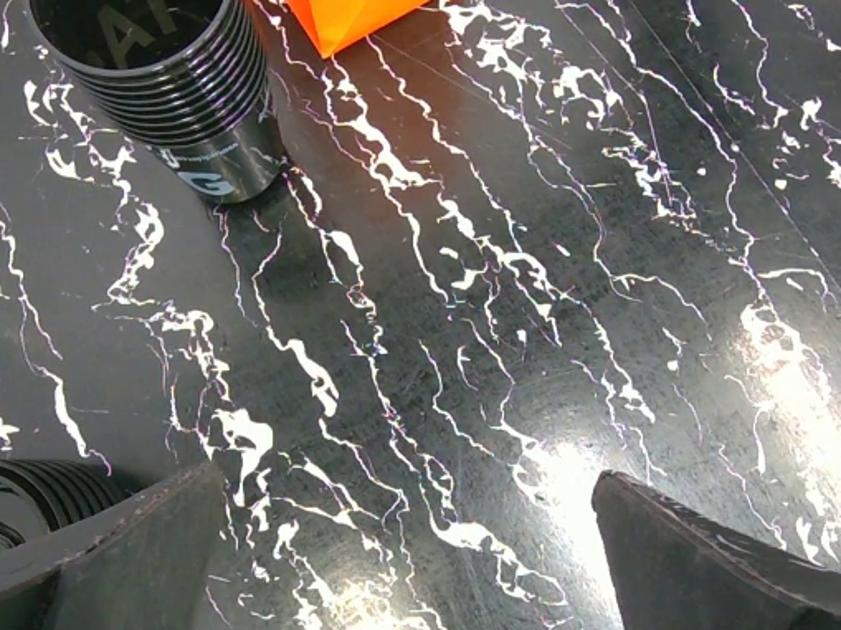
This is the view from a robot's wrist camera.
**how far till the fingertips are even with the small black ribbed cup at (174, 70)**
Still 198 mm.

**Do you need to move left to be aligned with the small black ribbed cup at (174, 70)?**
Yes

